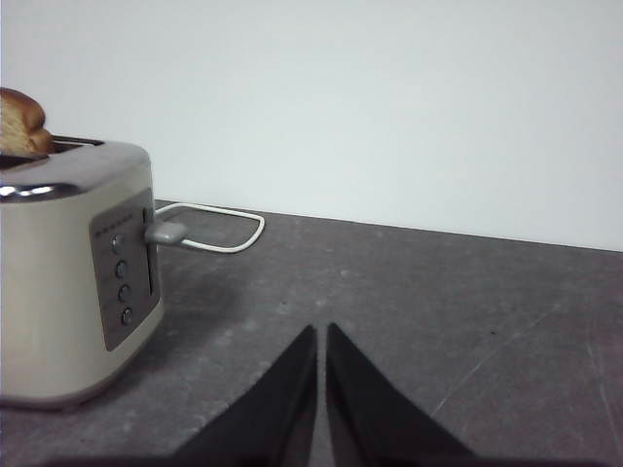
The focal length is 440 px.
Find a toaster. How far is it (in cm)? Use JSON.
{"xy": [81, 302], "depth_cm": 30.5}
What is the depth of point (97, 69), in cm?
73.5
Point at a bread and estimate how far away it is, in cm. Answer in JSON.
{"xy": [24, 136], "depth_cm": 35.3}
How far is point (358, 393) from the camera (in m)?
0.083
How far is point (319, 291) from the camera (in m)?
0.533
